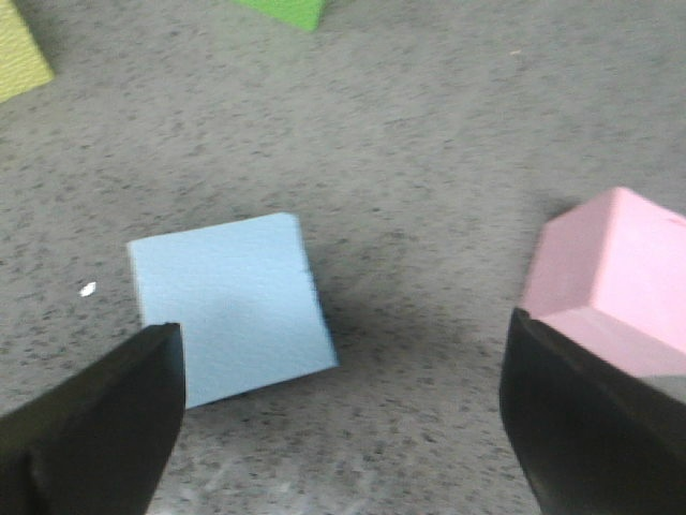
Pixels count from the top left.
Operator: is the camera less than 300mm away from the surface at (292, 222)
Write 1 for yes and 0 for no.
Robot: 1
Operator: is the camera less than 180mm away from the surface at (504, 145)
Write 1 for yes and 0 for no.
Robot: 0
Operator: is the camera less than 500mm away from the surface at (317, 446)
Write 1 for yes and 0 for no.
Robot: 1
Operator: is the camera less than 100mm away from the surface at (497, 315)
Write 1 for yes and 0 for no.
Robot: 0
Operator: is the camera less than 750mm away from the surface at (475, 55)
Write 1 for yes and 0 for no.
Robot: 1
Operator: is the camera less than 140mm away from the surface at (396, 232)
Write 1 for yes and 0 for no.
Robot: 0
